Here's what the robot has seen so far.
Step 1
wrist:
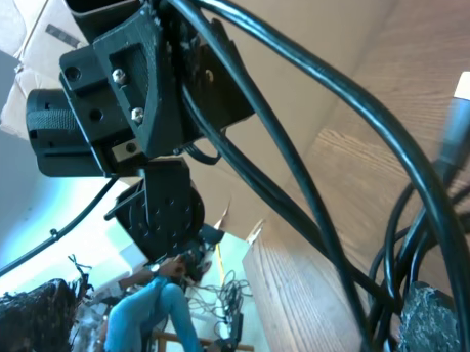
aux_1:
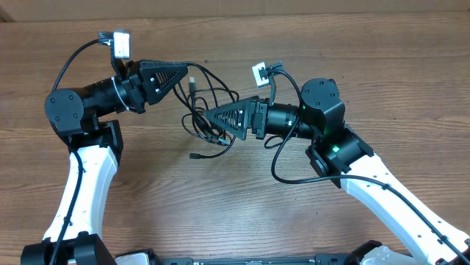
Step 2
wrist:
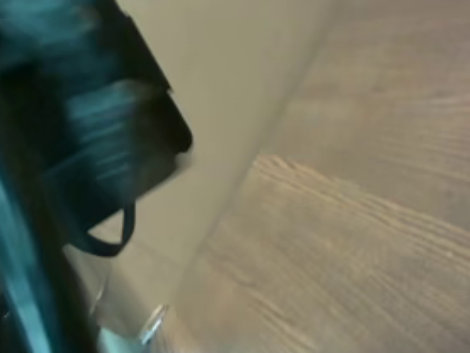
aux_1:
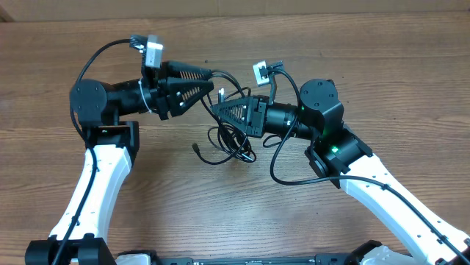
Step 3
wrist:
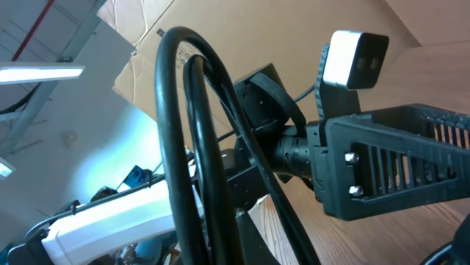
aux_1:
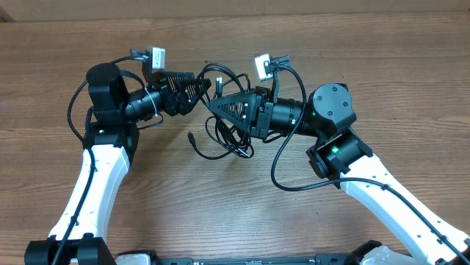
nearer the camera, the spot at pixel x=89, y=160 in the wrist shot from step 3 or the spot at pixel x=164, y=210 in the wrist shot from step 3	spot at pixel x=164, y=210 in the wrist shot from step 3
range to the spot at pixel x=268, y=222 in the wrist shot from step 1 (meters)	0.90
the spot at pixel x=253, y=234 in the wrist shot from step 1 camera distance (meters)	0.93
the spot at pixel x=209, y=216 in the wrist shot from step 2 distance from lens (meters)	0.90
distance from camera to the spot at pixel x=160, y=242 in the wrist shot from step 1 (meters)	0.27
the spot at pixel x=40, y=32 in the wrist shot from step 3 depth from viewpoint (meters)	3.01
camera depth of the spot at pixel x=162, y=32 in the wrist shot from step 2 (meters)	0.82
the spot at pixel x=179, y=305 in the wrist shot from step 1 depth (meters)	1.96
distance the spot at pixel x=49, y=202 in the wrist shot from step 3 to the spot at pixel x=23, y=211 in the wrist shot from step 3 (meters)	0.46
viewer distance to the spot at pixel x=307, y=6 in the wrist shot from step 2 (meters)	0.89
